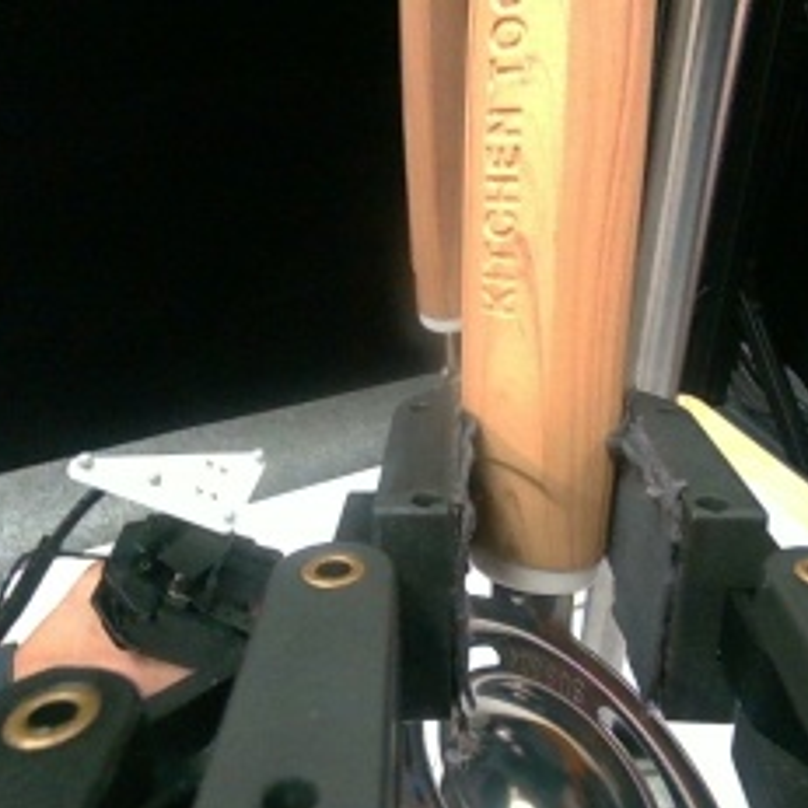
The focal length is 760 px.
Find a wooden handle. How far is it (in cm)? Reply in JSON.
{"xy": [561, 50], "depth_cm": 8.3}
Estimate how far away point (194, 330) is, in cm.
135.3
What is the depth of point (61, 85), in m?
1.05
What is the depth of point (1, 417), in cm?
129.3
